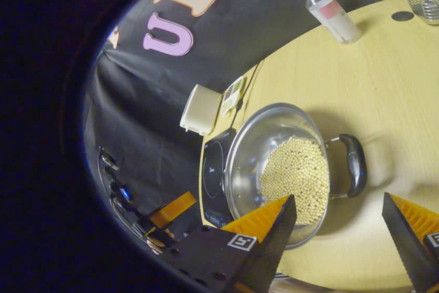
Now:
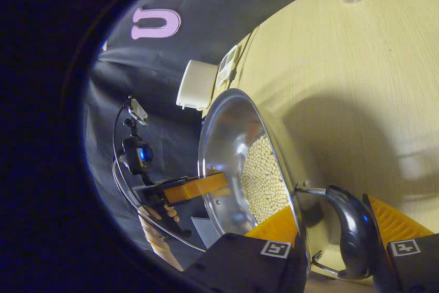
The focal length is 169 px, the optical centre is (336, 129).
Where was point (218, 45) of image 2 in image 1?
[224, 74]
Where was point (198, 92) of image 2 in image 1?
[202, 117]
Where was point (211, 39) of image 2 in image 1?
[219, 67]
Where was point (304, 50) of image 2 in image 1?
[306, 88]
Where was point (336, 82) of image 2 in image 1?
[333, 116]
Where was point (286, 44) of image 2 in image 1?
[290, 81]
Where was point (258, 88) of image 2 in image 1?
hidden
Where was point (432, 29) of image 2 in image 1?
[413, 68]
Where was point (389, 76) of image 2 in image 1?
[376, 111]
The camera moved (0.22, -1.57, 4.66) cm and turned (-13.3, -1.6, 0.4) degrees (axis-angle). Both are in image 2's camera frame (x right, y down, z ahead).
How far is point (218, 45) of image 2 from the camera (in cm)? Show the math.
Same point in image 1: (224, 74)
Lens distortion: too large to triangulate
Depth ≈ 50.1 cm
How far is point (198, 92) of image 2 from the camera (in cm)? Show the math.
Same point in image 1: (202, 117)
Lens distortion: too large to triangulate
Depth ≈ 53.5 cm
